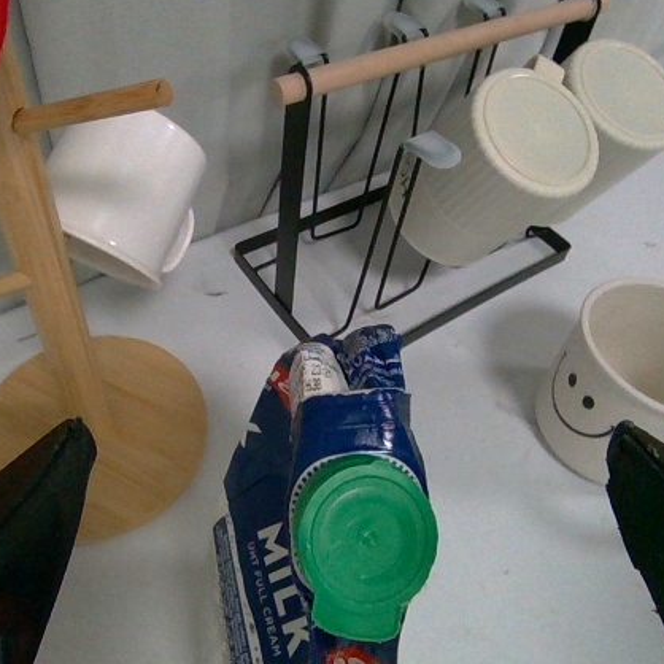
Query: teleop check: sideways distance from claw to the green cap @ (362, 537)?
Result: Maybe 0.8 cm to the right.
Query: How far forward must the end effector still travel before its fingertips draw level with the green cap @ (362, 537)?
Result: 0.9 cm or so.
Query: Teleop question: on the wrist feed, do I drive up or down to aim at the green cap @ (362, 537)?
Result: Down in the wrist-cam view.
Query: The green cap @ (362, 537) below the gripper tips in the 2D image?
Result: Yes.
